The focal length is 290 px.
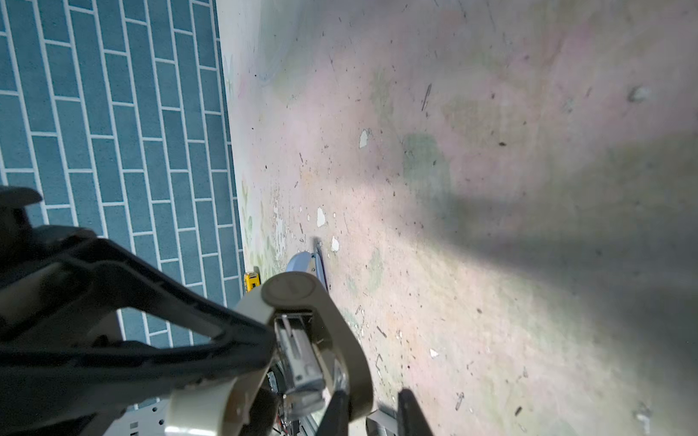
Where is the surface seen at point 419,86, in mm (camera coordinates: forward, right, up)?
(155, 38, 64)

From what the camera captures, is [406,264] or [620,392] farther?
[406,264]

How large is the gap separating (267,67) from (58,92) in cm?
49.0

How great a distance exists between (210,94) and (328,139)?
596mm

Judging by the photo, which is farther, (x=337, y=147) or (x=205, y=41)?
(x=205, y=41)

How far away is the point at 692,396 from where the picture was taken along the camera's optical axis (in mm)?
70

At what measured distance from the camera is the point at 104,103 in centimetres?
63.3

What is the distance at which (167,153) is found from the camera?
686 millimetres

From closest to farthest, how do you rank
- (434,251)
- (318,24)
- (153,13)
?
(434,251) → (318,24) → (153,13)

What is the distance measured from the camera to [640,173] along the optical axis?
7.9cm

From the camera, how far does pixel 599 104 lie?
0.087 meters

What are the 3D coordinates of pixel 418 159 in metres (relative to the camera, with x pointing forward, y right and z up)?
(0.159, 0.039, 0.030)

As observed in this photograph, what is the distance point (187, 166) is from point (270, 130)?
1.327 feet

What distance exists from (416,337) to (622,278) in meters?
0.110

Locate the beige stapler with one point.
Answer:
(294,290)

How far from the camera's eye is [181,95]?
69.5 cm

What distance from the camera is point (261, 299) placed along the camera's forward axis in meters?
0.111

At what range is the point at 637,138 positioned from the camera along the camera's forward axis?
0.079 m
